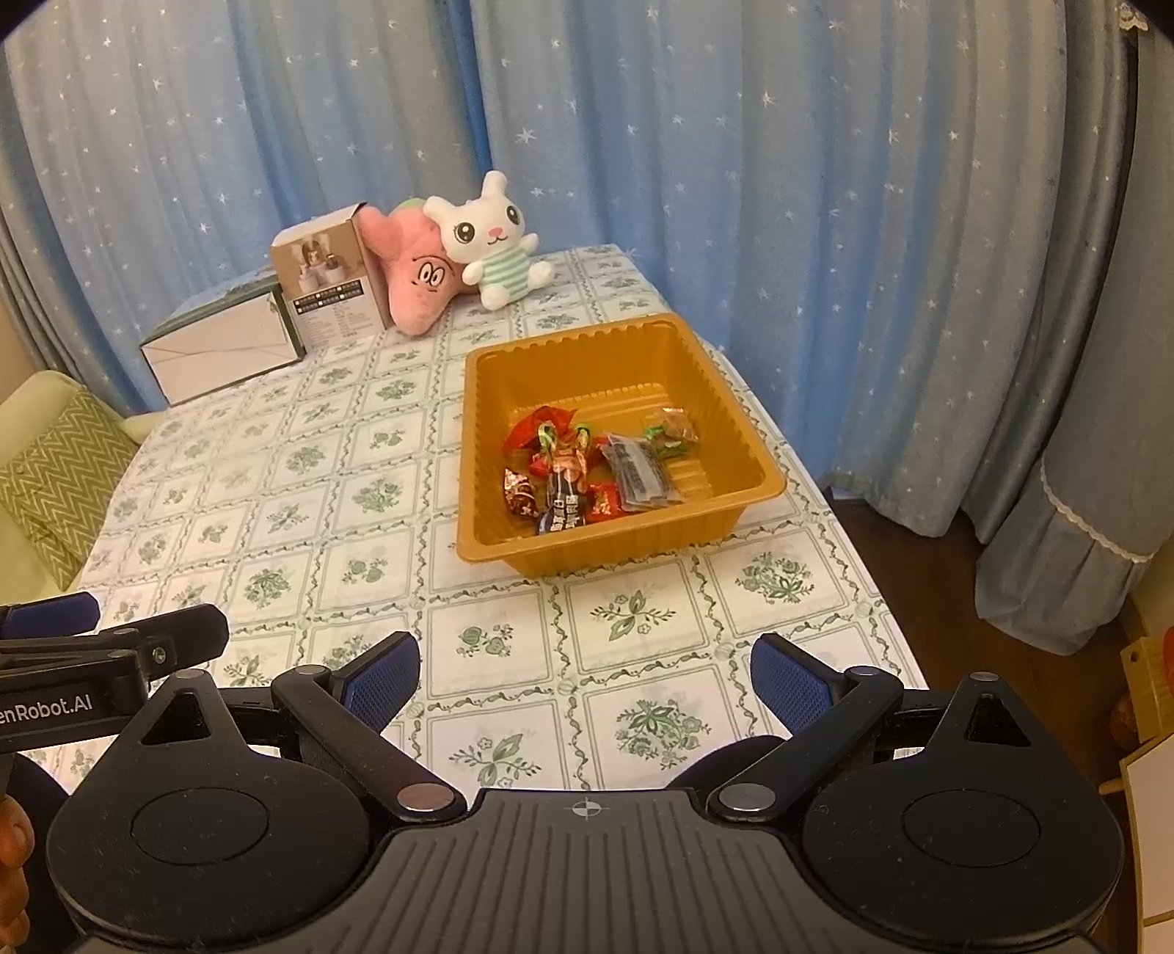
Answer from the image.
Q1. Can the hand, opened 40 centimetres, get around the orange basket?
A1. yes

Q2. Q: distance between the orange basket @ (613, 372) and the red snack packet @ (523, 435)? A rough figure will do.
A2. 13 centimetres

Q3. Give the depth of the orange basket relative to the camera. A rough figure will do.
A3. 54 centimetres

